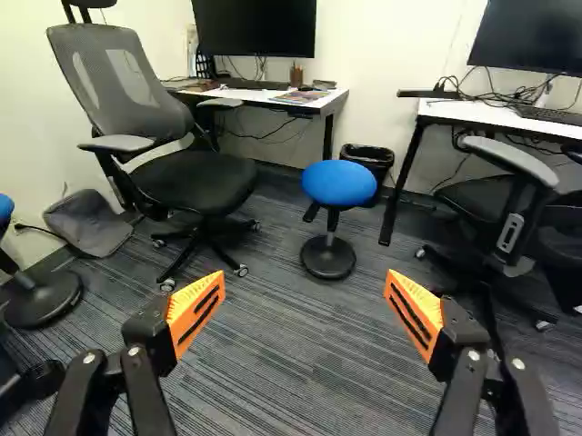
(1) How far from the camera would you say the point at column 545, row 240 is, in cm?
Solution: roughly 62.4 cm
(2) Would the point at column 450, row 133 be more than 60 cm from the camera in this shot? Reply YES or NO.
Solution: YES
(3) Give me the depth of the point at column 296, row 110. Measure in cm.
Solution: roughly 113.4 cm
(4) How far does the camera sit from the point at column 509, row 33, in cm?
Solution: roughly 91.8 cm
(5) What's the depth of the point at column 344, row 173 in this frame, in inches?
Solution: roughly 35.2 in
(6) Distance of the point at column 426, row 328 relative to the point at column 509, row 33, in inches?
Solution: roughly 59.2 in
